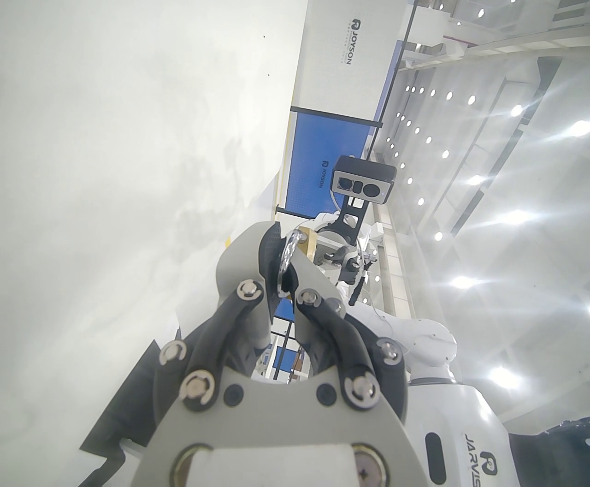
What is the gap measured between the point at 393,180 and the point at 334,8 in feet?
9.59

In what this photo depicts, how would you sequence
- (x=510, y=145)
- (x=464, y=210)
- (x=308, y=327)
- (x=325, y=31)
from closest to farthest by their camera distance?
(x=308, y=327) → (x=325, y=31) → (x=510, y=145) → (x=464, y=210)

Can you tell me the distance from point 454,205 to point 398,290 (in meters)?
2.28

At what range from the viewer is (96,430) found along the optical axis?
0.53 meters

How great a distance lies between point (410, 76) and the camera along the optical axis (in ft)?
16.75

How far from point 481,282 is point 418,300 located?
4.820 feet

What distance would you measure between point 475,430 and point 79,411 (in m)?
0.53

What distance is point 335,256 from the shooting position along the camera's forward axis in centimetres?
23.6

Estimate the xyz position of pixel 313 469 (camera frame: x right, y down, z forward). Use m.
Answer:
(0.006, 0.050, 0.046)

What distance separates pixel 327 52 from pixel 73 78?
9.785 ft

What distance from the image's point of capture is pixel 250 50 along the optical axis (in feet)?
0.82

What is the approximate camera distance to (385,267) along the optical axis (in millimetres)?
5819

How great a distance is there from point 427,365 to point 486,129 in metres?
5.42

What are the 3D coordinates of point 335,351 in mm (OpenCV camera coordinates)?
(16, 36, 72)

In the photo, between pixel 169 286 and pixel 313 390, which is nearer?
pixel 313 390

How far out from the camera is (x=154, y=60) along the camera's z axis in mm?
131

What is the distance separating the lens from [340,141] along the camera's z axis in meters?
2.77

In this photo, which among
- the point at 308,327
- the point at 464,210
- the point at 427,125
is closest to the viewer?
the point at 308,327

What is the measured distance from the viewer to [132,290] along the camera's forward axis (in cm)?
17.2

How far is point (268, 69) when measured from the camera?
32.5cm

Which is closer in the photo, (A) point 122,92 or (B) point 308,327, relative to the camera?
(B) point 308,327

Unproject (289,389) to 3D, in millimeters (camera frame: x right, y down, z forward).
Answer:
(1, 41, 61)

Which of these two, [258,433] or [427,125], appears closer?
[258,433]
